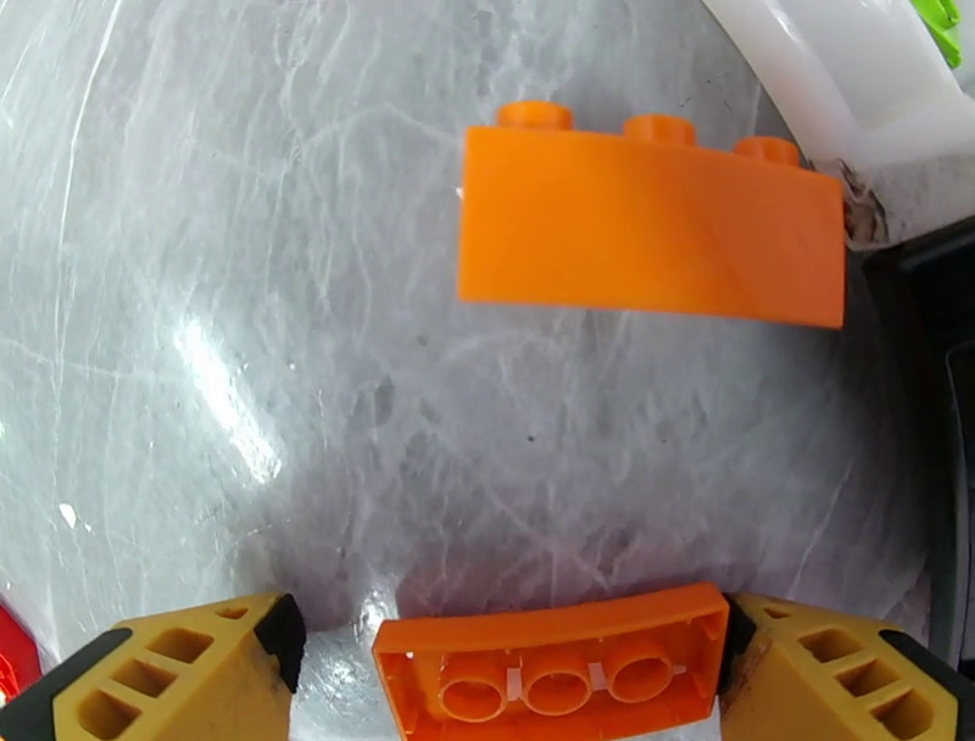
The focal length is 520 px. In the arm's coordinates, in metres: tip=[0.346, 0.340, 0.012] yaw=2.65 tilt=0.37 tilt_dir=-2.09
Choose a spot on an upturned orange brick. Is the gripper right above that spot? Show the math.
Upturned orange brick: pixel (549, 670)
Where the gripper would land: (513, 626)
Gap right in the image ≈ 0.005 m
Gap up in the image ≈ -0.002 m
Image right, in the arm's axes = (cos(yaw), sin(yaw)) = (cos(2.65), sin(2.65)) = (-0.882, 0.472)
Image up, in the arm's axes = (-sin(yaw), cos(yaw)) = (-0.472, -0.882)
Move = gap right × image right + gap up × image up = 0.005 × (-0.882, 0.472) + (-0.002) × (-0.472, -0.882) = (-0.003, 0.004) m
Goal = tip + move = (0.346, 0.340) + (-0.003, 0.004) = (0.343, 0.344) m
Distance to move = √((-0.003)² + 0.004²) = 0.005 m
Lined up (within 0.02 m)? 0.005 < 0.02, so yes
